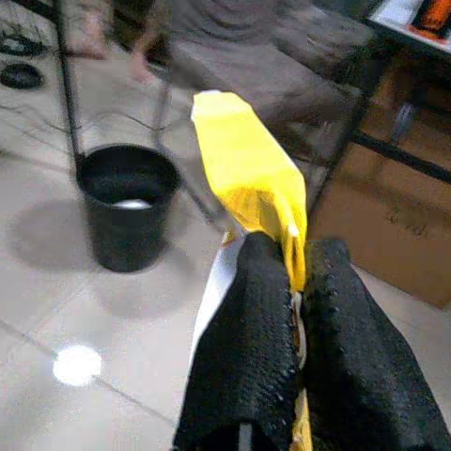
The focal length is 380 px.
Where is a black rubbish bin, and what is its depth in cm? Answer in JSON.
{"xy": [121, 178], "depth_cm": 99.7}
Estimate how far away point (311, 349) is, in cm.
6.7
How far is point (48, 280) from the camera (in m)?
0.914
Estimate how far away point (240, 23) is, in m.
1.150
